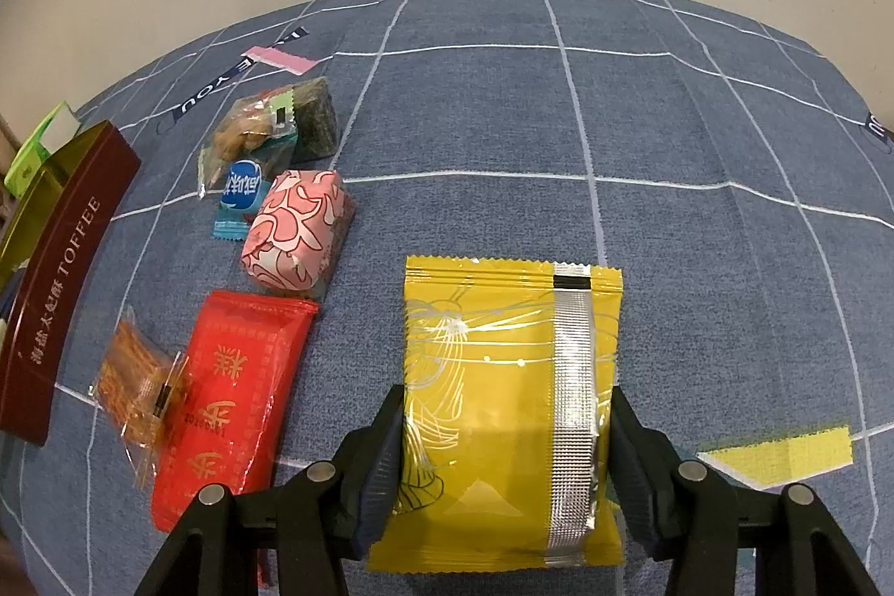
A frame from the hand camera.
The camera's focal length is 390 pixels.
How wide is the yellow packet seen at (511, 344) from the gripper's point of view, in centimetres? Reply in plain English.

To grasp the yellow packet seen at (511, 344), the gripper must open about 5.7 cm.

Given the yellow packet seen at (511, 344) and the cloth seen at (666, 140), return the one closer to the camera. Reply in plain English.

Checking the yellow packet seen at (511, 344) against the cloth seen at (666, 140), the one with less depth is the yellow packet.

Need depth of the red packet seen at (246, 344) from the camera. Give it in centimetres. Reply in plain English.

The camera is separated from the red packet seen at (246, 344) by 12.0 cm.

